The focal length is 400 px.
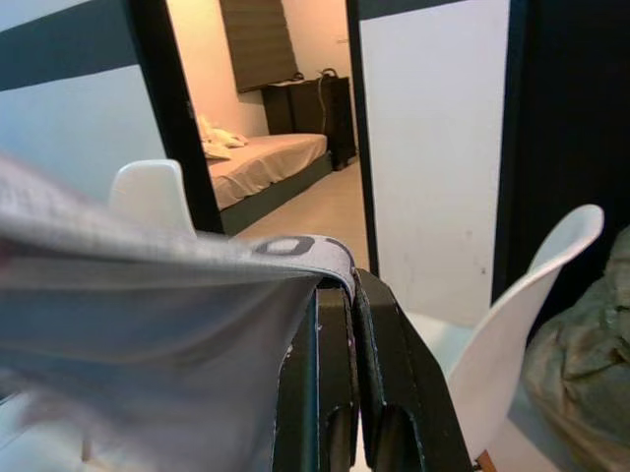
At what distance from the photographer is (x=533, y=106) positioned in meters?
0.89

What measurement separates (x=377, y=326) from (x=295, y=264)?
0.03m

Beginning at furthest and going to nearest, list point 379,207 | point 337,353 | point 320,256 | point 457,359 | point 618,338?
point 379,207 → point 618,338 → point 457,359 → point 320,256 → point 337,353

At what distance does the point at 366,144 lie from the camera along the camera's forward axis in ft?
3.57

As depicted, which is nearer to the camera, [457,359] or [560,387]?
[457,359]

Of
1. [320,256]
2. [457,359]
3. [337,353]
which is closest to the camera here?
[337,353]

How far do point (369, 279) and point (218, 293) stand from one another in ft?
0.14

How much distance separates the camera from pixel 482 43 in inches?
35.08

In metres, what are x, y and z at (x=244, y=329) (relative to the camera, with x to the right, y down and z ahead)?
(-0.020, 0.029, 0.112)

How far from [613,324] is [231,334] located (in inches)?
35.89

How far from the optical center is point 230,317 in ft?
0.36

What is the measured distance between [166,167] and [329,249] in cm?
94.9

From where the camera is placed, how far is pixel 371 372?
0.07 meters

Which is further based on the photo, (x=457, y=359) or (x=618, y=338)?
(x=618, y=338)

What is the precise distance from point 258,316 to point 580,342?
0.91 metres

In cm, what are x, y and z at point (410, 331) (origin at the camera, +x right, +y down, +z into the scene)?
(1.9, 2.1, 7.9)

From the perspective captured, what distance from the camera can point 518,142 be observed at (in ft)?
3.04

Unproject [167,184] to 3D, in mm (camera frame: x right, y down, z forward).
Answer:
(-359, -108, 965)

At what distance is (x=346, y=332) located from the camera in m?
0.08

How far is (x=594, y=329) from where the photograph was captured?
79.7cm

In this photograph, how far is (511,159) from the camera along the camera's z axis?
939mm

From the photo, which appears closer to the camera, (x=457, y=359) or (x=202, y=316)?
(x=202, y=316)

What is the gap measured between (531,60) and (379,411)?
100.9 cm
